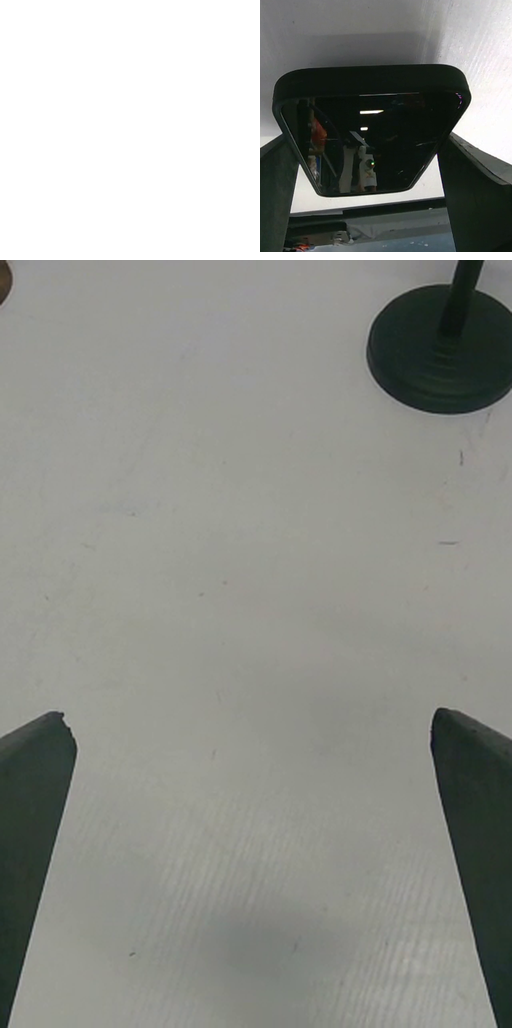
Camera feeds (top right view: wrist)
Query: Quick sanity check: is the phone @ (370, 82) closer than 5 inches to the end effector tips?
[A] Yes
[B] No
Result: A
